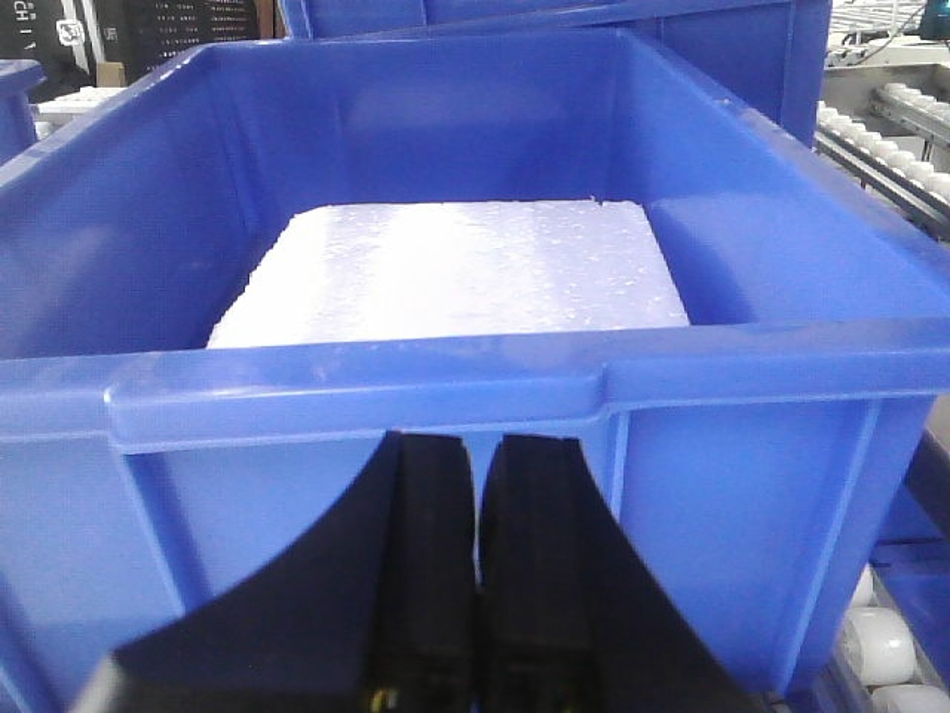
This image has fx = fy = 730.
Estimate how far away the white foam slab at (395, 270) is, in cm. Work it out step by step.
Real size ≈ 24.3 cm
Edges: (249, 278), (664, 258)
Size in the image = √((664 − 249)² + (278 − 258)²) = 415 px
Distance = focal length × real size / size in the image = 730 × 24.3 / 415 = 42.7 cm
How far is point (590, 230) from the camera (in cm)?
46.9
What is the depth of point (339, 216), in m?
0.504
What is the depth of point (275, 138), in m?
0.625
